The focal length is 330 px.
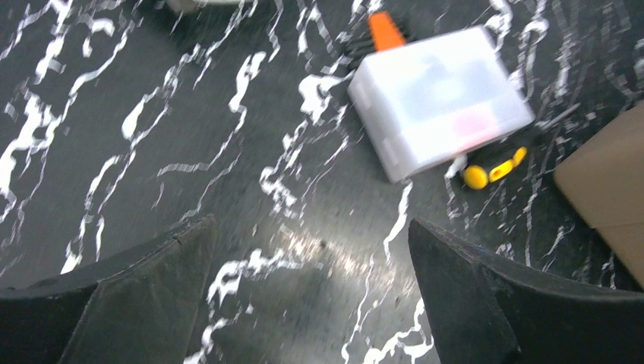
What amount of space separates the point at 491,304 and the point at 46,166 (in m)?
0.250

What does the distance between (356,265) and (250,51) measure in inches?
7.00

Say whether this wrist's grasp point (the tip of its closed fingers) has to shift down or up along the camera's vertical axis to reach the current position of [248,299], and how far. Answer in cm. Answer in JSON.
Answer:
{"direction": "down", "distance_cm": 5.4}

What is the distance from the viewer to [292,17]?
26.7cm

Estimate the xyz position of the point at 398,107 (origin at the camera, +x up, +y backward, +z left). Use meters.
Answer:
(0.051, -0.215, -0.054)

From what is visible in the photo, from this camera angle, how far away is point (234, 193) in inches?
8.71

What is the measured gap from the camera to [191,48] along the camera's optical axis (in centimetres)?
24.3

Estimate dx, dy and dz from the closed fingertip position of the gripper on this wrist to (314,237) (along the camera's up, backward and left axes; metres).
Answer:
(-0.018, -0.074, -0.001)

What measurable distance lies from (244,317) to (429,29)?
0.280 metres

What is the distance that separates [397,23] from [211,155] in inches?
7.59

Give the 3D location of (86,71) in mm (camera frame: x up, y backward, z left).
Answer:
(79, -224, 159)

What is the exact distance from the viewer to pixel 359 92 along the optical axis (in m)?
0.242

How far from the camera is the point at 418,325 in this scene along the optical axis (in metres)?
0.221

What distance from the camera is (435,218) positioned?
0.244m

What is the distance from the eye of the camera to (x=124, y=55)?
23.2cm

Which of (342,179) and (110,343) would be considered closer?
(110,343)

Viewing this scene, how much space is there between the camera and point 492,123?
225mm

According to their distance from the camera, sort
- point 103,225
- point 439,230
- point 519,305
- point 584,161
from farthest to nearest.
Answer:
point 584,161, point 103,225, point 439,230, point 519,305

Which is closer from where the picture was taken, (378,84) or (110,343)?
(110,343)

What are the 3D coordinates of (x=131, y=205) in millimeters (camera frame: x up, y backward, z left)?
(-13, -207, 118)

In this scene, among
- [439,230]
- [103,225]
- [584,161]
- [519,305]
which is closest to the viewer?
[519,305]

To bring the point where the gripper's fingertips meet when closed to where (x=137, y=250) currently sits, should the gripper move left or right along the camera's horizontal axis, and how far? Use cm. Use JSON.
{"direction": "left", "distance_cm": 5.2}

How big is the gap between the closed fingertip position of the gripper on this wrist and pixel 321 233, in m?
0.077

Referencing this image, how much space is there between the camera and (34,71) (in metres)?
0.218

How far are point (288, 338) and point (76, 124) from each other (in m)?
0.196
